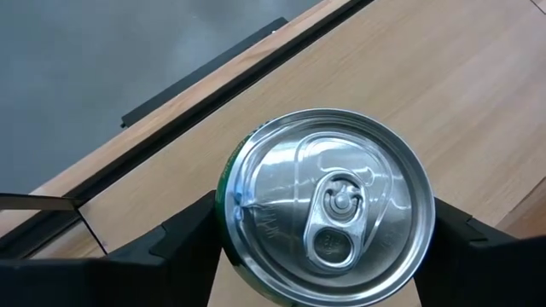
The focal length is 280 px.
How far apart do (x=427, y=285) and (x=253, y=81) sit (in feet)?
0.593

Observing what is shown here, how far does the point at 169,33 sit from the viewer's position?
1.067 m

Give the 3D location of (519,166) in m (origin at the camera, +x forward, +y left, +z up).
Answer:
(0.211, -0.190, -0.009)

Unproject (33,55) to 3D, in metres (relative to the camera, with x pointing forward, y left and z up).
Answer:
(1.014, 0.894, 0.374)

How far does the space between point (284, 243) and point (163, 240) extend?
3.0 cm

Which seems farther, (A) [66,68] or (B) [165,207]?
(A) [66,68]

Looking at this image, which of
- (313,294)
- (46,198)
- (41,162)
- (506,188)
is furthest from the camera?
(41,162)

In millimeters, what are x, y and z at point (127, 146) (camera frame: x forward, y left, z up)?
(202, 108, 7)

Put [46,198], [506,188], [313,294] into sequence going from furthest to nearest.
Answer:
[506,188]
[46,198]
[313,294]

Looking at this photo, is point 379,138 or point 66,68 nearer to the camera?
point 379,138

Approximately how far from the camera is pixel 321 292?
71mm

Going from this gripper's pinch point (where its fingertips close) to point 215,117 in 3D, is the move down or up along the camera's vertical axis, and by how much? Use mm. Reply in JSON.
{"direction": "up", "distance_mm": 46}

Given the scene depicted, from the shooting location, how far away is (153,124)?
0.211 meters

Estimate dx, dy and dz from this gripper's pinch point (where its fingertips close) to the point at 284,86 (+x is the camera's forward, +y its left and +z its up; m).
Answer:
(0.096, 0.003, 0.070)

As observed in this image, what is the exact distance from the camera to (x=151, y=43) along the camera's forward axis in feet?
3.450

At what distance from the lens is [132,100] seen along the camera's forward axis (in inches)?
39.79

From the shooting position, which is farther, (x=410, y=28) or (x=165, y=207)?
(x=410, y=28)

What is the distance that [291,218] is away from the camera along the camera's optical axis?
73 mm

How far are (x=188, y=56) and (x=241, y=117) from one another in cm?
97.4

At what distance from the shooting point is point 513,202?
0.205 meters

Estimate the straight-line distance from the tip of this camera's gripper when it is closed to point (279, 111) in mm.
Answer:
105

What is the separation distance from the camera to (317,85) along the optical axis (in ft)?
0.687

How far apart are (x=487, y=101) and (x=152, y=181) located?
0.262m

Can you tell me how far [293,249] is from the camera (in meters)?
0.073

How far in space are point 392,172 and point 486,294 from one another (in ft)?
0.115

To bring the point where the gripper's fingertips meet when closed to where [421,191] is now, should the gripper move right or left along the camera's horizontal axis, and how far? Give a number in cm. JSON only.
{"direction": "right", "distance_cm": 3.1}

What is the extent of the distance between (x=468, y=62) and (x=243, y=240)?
247 millimetres
